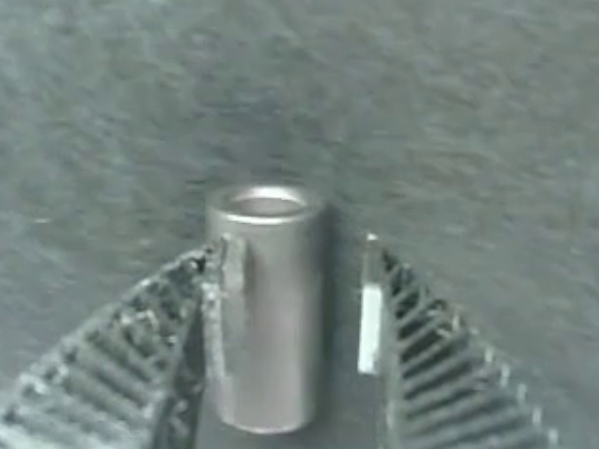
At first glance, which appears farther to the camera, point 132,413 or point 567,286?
point 567,286

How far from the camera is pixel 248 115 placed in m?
0.158

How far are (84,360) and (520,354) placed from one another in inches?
3.13

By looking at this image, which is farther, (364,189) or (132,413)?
(364,189)

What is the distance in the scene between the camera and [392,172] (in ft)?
0.496

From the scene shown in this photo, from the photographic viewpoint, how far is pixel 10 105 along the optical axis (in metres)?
0.166

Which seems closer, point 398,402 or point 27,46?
point 398,402

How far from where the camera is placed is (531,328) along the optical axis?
150 mm

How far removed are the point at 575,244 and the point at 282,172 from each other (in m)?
0.052

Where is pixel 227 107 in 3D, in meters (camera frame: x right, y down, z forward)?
(-0.013, -0.022, 0.159)

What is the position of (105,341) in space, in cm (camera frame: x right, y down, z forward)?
(-2.4, 1.5, 11.0)

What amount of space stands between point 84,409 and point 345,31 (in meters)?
0.079

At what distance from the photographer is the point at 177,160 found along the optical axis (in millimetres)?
164

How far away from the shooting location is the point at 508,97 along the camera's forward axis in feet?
0.453

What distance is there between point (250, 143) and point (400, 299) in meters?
0.052

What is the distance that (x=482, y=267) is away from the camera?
5.91 inches

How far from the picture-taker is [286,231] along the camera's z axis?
0.433 feet
